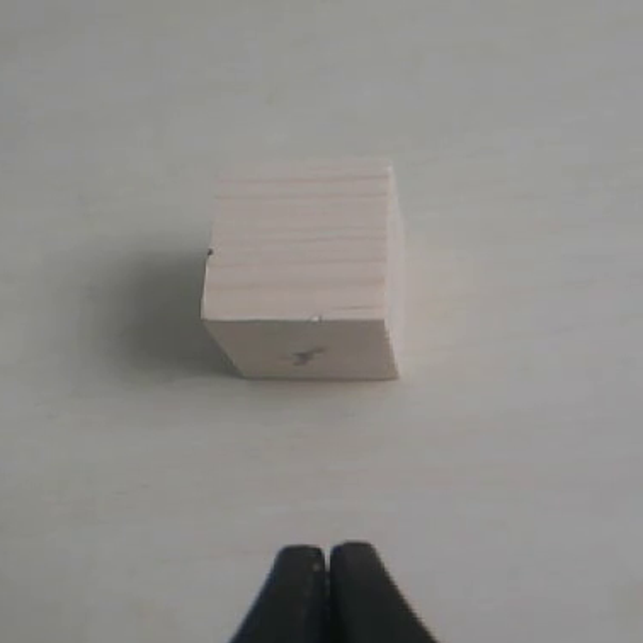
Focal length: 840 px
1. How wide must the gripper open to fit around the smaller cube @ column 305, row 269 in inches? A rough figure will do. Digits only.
2
